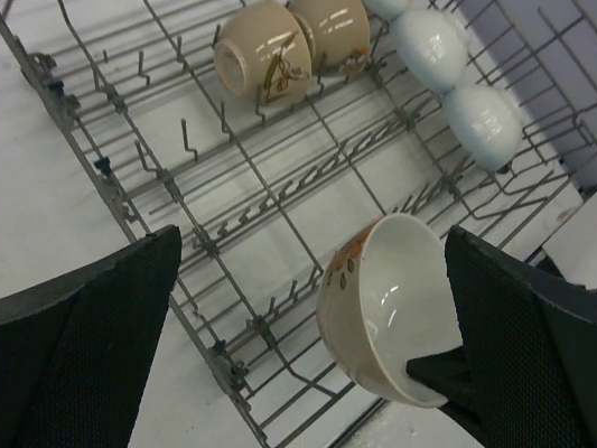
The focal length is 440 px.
Relative to the jaws, the side-to-side position of the beige bowl at pixel x=261, y=56 is 0.060 m left.
The distance between the lens and the beige bowl at pixel x=261, y=56 is 0.437 m.
